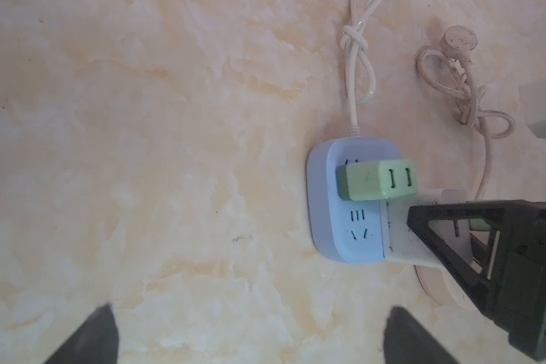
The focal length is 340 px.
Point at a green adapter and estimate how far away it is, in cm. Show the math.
Position in the image: (368, 180)
Edges: (337, 183), (416, 177)
Size in the image = √((416 - 337)² + (183 - 177)²) = 79 px
True size ≈ 5.7 cm
Depth = focal length × true size / size in the image = 340 × 5.7 / 79 = 24.5 cm
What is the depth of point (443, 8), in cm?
46.0
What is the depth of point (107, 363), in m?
0.087
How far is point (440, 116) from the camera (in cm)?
41.6
